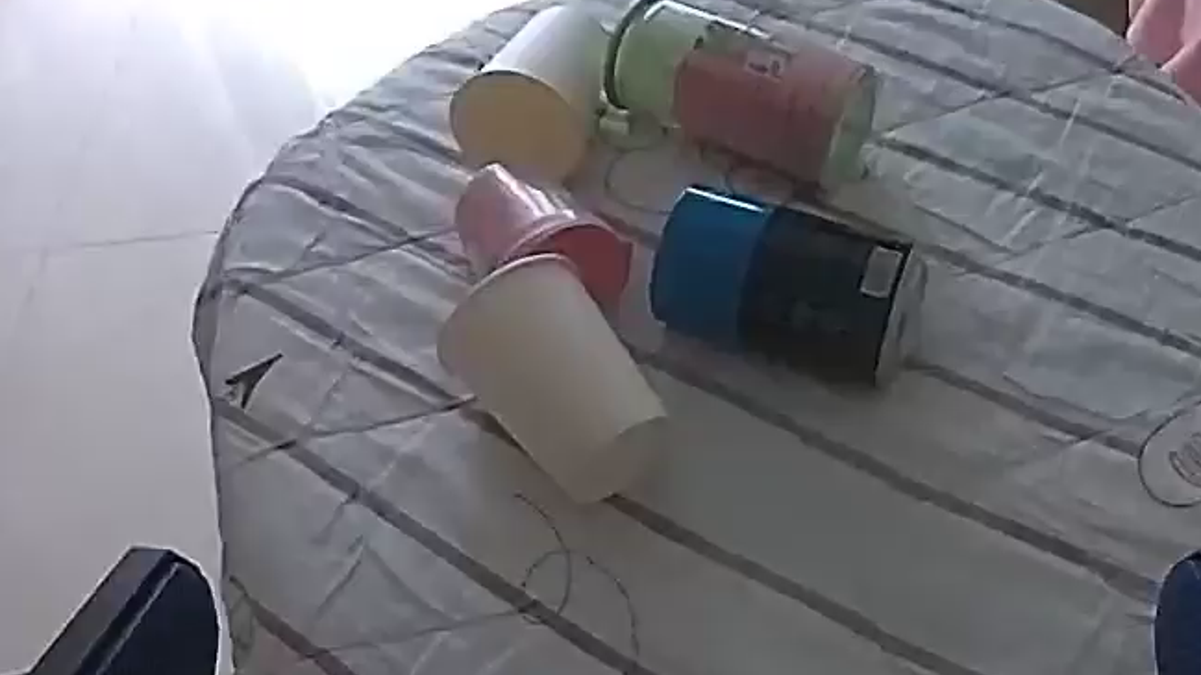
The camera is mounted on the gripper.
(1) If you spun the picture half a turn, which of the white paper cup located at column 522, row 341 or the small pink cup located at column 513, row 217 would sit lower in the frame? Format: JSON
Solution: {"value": "the small pink cup"}
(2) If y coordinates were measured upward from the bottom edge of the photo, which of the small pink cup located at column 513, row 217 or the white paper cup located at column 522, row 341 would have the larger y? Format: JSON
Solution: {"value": "the small pink cup"}
